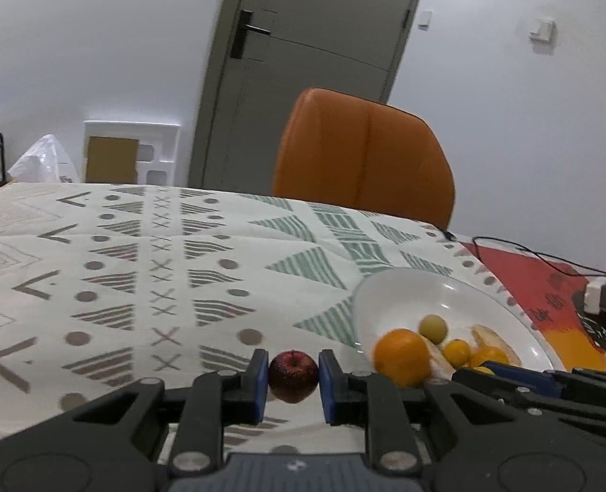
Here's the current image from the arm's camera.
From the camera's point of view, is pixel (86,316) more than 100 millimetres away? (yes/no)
yes
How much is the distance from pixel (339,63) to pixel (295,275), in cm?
About 149.9 centimetres, straight-line.
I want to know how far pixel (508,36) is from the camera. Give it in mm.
923 millimetres from the camera.
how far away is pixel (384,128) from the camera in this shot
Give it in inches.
That's 31.1 inches.
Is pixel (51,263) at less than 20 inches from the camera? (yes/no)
yes
